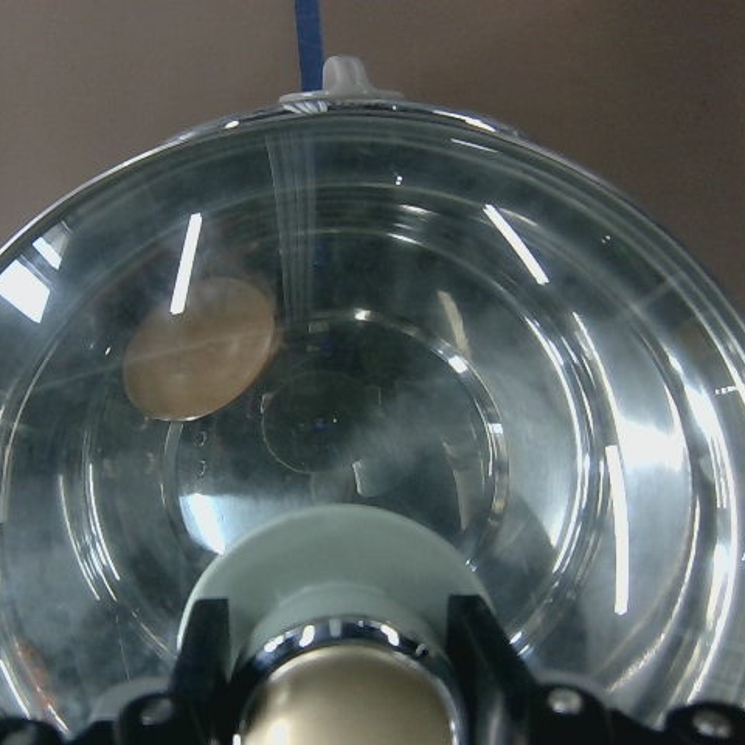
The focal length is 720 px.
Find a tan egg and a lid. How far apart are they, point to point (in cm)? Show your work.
Tan egg: at (191, 360), depth ≈ 24.2 cm
Lid: at (239, 387), depth ≈ 24.7 cm
Gap across the image ≈ 1.8 cm
Depth gap = 24.7 - 24.2 = 0.5 cm
Distance = √(gap across the image² + depth gap²) = √(1.8² + 0.5²) = 1.9 cm
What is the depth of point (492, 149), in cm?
17.7
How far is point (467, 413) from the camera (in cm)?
27.3
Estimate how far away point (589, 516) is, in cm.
24.8
